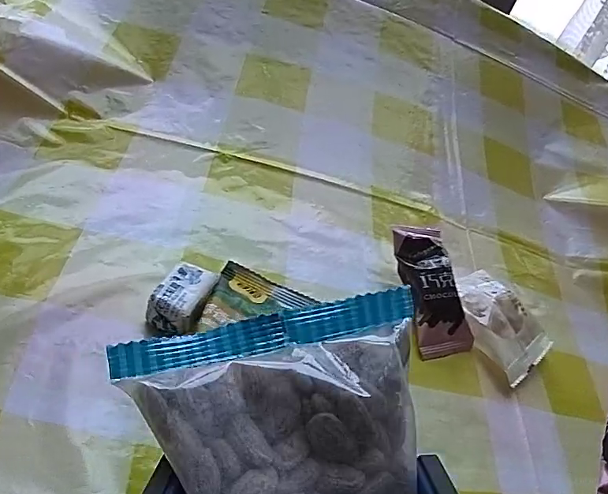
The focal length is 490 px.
**Question:** Estimate the distance between the camera and the spot at pixel column 574, row 169. Measure in cm. Round it. Digits only.
**Answer:** 45

**Question:** Estimate the distance between the camera and the spot at pixel column 382, row 331. Measure in cm. Round it. Digits only.
**Answer:** 12

**Question:** Estimate the distance between the camera and the spot at pixel column 18, row 412. Measure in cm. Round it. Digits only.
**Answer:** 16

**Question:** Estimate the distance between the camera and the spot at pixel column 502, row 128. Measure in cm. Round it. Digits only.
**Answer:** 45

**Question:** Estimate the distance between the camera and the spot at pixel column 322, row 401. Measure in cm. Round it. Digits only.
**Answer:** 10

**Question:** Estimate the distance between the camera and the spot at pixel column 539, row 218. Measure in cm. Round it. Digits only.
**Answer:** 41

